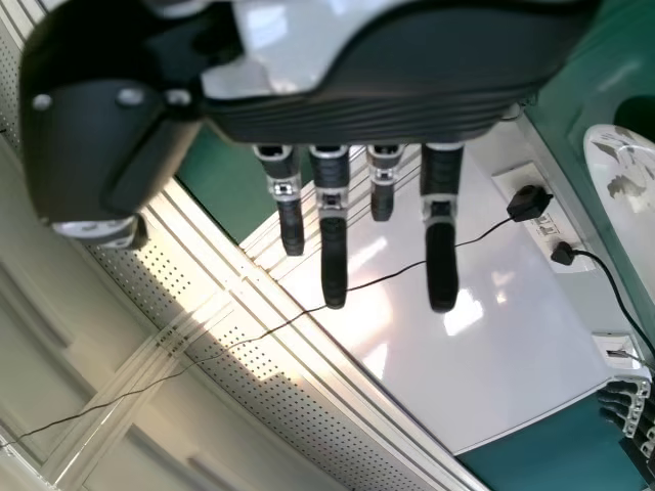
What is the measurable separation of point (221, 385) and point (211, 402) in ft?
0.201

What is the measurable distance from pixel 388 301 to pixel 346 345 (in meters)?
0.156

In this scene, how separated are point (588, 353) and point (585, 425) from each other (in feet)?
0.815

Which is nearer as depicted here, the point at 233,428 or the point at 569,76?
the point at 569,76

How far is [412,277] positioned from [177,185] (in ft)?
1.665

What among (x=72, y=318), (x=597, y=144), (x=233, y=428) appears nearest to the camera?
(x=597, y=144)

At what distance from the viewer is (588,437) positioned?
2.703 feet

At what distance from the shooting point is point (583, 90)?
443 millimetres

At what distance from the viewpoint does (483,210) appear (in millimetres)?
654

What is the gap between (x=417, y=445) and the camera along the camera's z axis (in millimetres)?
922

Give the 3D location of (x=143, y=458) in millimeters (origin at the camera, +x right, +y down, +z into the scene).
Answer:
(-438, 454, 682)

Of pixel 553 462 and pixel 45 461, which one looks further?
pixel 553 462

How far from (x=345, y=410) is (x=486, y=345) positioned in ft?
1.277

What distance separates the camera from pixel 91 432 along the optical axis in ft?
2.060

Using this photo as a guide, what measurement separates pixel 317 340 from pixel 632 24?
0.812m

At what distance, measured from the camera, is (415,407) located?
0.886 m

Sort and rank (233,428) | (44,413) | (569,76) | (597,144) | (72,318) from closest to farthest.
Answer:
(597,144), (569,76), (44,413), (72,318), (233,428)

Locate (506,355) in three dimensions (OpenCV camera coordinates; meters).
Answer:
(0.336, 0.235, 0.771)

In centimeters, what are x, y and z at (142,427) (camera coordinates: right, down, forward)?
(-45.7, 40.1, 73.0)

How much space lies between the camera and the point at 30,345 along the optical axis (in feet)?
2.039

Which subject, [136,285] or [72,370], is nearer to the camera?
[72,370]

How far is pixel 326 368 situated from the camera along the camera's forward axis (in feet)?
2.854

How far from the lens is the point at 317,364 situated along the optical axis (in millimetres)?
869
